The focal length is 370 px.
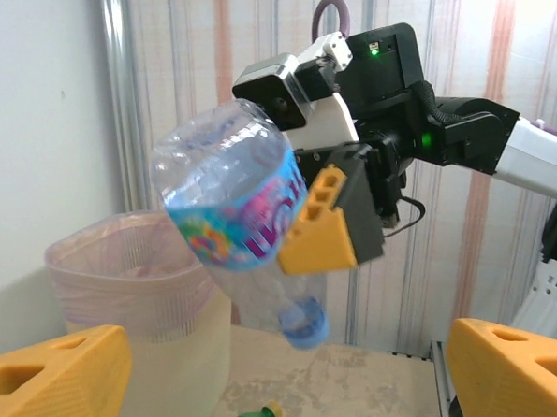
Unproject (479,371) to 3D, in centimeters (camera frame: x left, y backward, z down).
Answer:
(-4.4, -7.9, 3.6)

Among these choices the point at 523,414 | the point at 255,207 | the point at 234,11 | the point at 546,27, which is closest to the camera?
the point at 523,414

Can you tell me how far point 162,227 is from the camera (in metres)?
0.70

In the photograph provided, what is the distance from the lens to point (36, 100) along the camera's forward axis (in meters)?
0.71

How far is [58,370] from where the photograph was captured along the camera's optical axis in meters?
0.07

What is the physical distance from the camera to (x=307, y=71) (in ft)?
0.70

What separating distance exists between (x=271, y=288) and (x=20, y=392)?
0.456 feet

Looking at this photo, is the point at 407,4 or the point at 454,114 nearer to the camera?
the point at 454,114

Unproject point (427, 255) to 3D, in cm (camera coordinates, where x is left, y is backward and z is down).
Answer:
(-30.9, -75.4, 9.8)

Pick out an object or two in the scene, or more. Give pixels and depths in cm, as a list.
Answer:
- bin (145,309): 48.4 cm

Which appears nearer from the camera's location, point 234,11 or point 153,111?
point 234,11

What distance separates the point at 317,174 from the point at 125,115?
740 millimetres

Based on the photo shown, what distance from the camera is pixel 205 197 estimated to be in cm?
16.4

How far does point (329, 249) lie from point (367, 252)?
0.097 ft

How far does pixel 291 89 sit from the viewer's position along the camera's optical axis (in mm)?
219

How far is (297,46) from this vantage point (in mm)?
715

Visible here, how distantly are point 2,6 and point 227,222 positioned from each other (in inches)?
29.73

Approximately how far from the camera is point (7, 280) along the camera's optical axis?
700 millimetres
